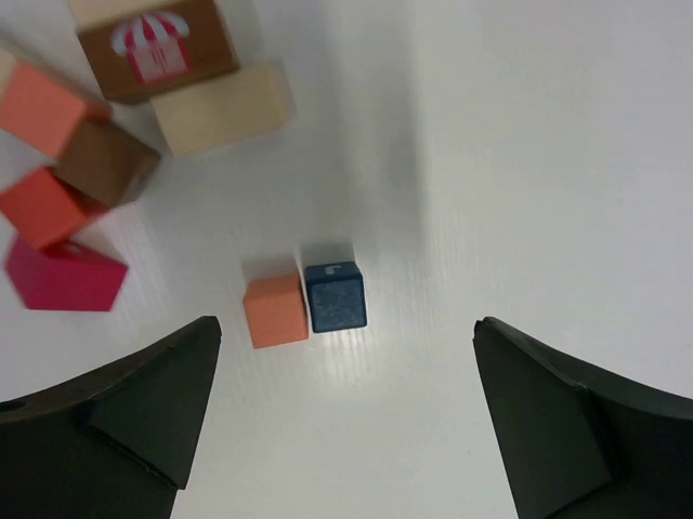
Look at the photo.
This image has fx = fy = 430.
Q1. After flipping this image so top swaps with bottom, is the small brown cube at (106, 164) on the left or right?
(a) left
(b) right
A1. (a) left

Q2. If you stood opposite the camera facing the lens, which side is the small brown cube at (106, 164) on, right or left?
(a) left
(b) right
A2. (b) right

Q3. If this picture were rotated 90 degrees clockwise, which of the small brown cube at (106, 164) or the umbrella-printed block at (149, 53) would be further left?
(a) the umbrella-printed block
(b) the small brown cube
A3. (b) the small brown cube

